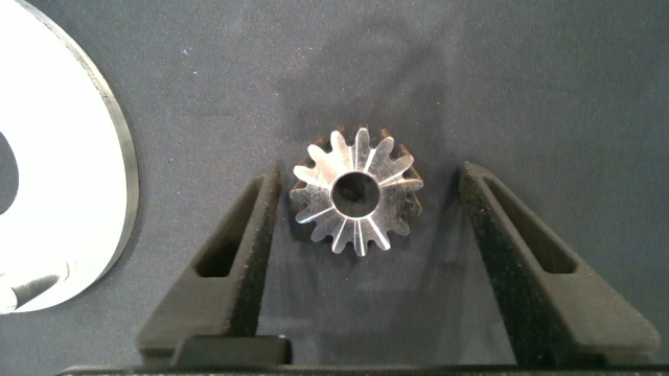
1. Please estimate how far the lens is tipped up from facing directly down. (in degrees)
About 16°.
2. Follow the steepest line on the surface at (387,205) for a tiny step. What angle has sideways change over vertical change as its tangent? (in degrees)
About 82°.
